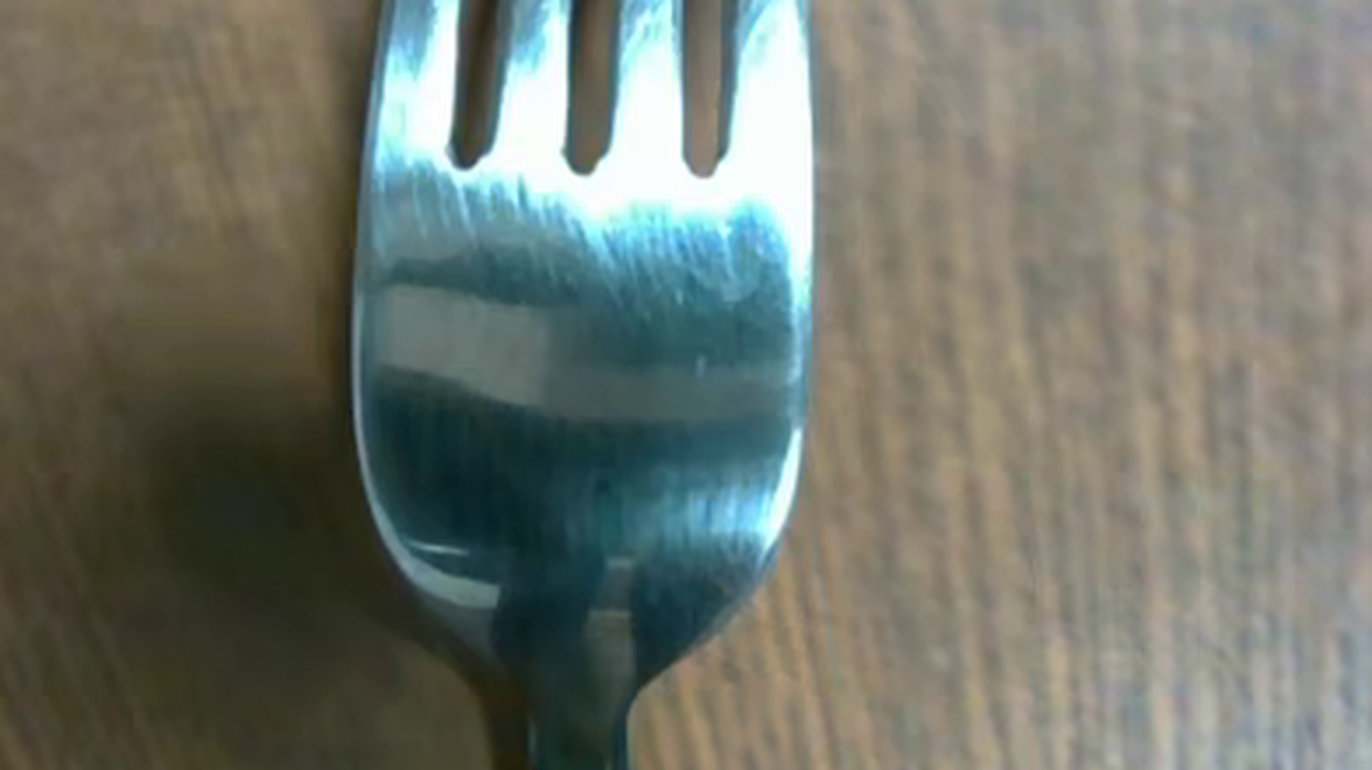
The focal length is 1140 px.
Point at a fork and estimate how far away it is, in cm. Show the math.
Position in the image: (586, 302)
Opposite edges: (358, 430), (803, 430)
Size in the image = 803 − 358 = 445 px
Actual size ≈ 3.1 cm
Depth = focal length × actual size / size in the image = 1140 × 3.1 / 445 = 7.9 cm
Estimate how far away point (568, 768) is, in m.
0.090
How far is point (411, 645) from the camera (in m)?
0.093
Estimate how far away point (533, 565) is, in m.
0.081
